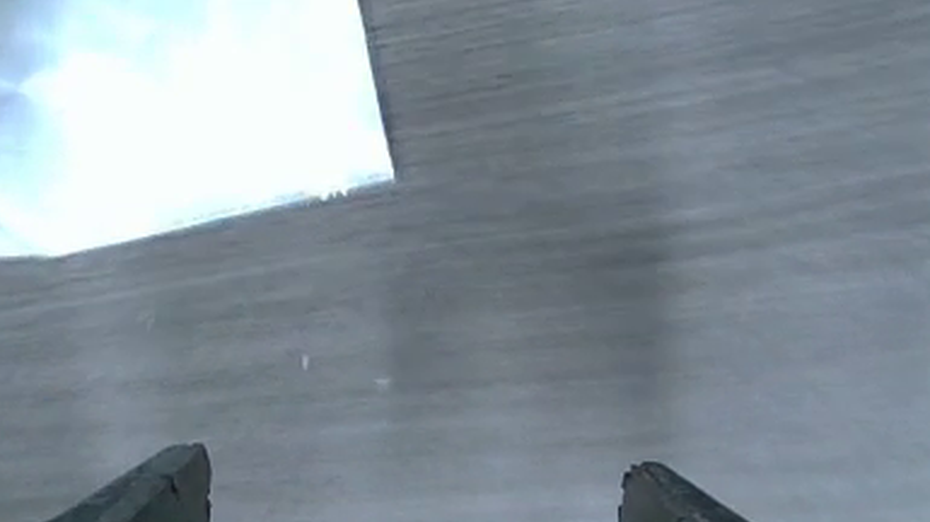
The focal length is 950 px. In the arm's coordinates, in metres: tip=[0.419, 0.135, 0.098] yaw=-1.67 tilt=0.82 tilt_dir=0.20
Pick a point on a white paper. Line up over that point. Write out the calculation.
White paper: pixel (175, 73)
Where the gripper would land: (521, 403)
Offset right in the image ≈ -0.090 m
Offset up in the image ≈ 0.082 m
Image right, in the arm's axes = (cos(yaw), sin(yaw)) = (cos(-1.67), sin(-1.67)) = (-0.099, -0.995)
Image up, in the arm's axes = (-sin(yaw), cos(yaw)) = (0.995, -0.099)
Move = offset right × image right + offset up × image up = -0.090 × (-0.099, -0.995) + 0.082 × (0.995, -0.099) = (0.091, 0.081) m
Target = tip + move = (0.419, 0.135) + (0.091, 0.081) = (0.510, 0.216) m
Length of the move = √(0.091² + 0.081²) = 0.122 m
Already lined up (within 0.02 m)? 0.122 ≥ 0.02, so no
